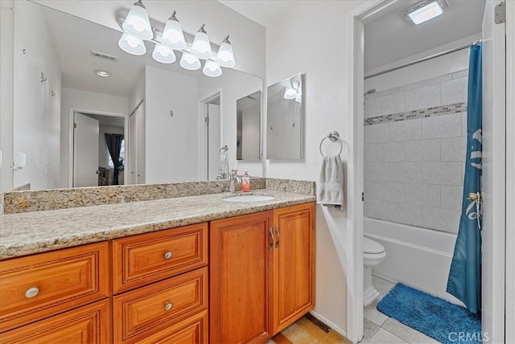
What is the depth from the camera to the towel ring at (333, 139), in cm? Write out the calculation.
Edges: (336, 131), (336, 155)
True size parallel to the image plane ≈ 15.9 cm
Apparent size = 155 - 131 = 24 px
Focal length ≈ 230 px
Depth = focal length × true size / apparent size = 230 × 15.9 / 24 = 152.4 cm
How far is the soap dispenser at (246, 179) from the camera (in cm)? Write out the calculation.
Edges: (246, 169), (246, 192)
True size parallel to the image plane ≈ 19.3 cm
Apparent size = 192 - 169 = 23 px
Depth = focal length × true size / apparent size = 230 × 19.3 / 23 = 193.0 cm
